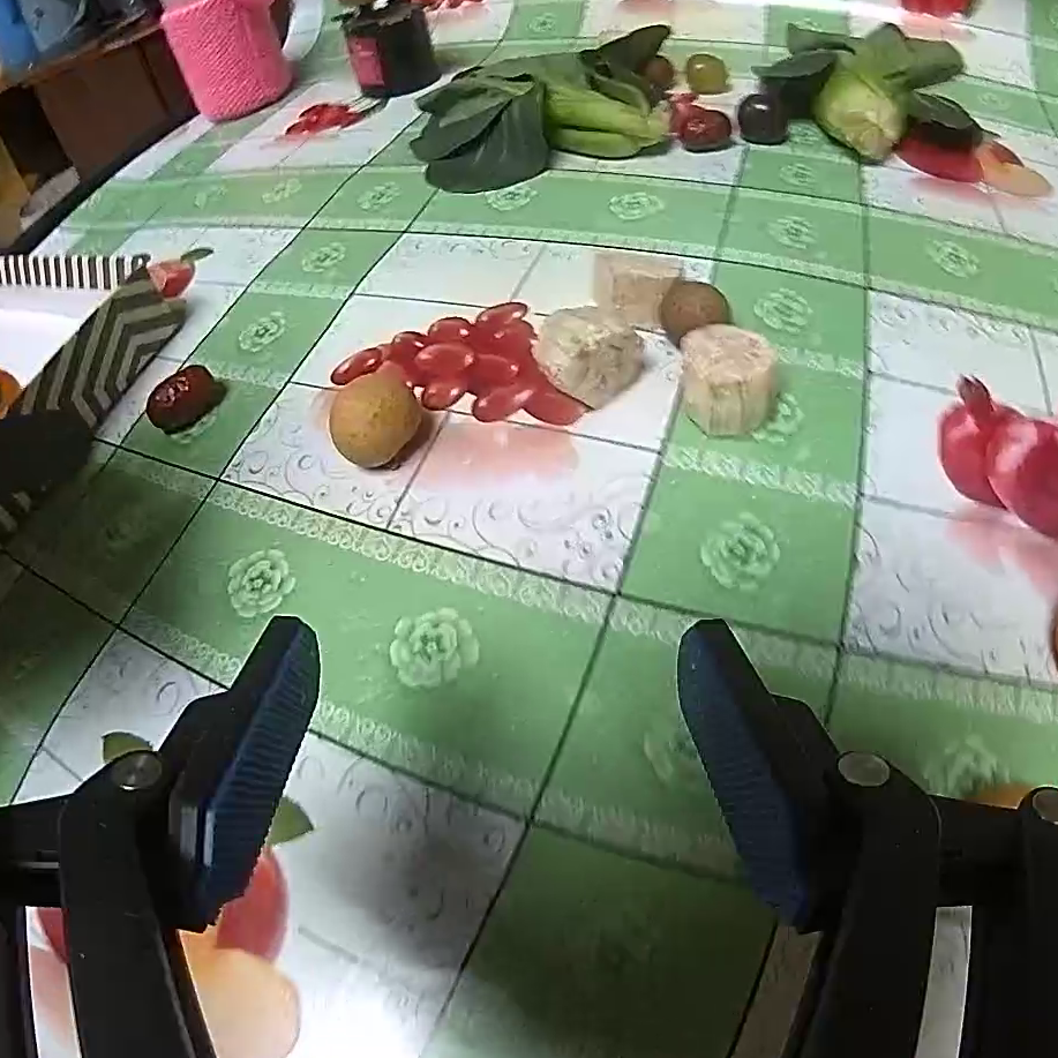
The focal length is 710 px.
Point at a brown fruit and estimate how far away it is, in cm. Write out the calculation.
Location: (375, 418)
Edge pixels: (333, 446), (416, 396)
Span in pixels = √((416 - 333)² + (446 - 396)²) = 97 px
Real span ≈ 2.8 cm
Depth = focal length × real span / span in pixels = 710 × 2.8 / 97 = 20.5 cm
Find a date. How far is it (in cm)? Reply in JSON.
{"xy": [185, 398], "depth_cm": 24.0}
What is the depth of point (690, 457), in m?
0.196
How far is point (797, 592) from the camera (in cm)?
16.3
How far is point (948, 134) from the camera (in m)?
0.279
